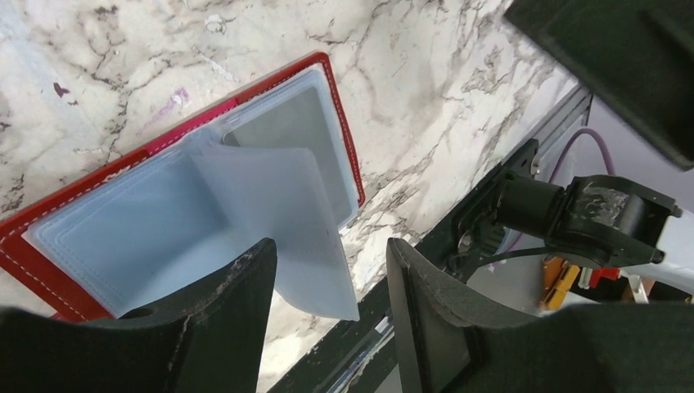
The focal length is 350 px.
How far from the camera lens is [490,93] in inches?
13.43

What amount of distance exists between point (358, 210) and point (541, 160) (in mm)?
374

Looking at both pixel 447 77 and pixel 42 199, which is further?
pixel 447 77

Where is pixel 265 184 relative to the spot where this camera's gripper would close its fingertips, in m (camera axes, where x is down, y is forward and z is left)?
(-0.025, -0.011, 0.026)

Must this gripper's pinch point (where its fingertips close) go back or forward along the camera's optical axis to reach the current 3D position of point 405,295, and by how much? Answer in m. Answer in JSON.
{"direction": "back", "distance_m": 0.042}

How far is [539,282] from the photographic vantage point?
2.343ft

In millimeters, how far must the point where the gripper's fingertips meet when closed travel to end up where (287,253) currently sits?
23

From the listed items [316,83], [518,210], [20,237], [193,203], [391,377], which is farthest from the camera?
[518,210]

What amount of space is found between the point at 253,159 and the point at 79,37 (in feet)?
0.223

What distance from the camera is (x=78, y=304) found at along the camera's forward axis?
0.446 ft

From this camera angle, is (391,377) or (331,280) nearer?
(331,280)

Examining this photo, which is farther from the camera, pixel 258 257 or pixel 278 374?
pixel 278 374

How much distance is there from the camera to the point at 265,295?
126 mm

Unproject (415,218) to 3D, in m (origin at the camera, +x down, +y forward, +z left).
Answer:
(0.015, 0.309, -0.056)

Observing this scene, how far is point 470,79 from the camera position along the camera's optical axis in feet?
1.004

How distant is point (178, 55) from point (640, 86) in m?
0.163

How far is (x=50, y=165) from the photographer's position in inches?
4.77

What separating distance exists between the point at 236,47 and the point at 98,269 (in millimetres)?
107

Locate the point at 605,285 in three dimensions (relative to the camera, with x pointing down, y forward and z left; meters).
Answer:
(0.314, 1.304, -0.947)

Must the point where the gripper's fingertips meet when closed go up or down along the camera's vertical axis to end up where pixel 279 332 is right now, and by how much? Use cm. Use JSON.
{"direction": "down", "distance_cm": 6.7}

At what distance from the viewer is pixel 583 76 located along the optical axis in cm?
11.2

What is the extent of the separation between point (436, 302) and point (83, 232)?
12.7 centimetres

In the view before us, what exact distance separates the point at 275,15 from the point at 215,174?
0.259 feet

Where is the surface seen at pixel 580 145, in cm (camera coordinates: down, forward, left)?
(-9.8, 62.1, -40.6)

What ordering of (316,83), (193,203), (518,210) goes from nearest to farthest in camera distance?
1. (193,203)
2. (316,83)
3. (518,210)

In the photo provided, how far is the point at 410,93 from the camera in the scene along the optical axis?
0.826 ft

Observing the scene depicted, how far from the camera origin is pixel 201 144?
0.149m
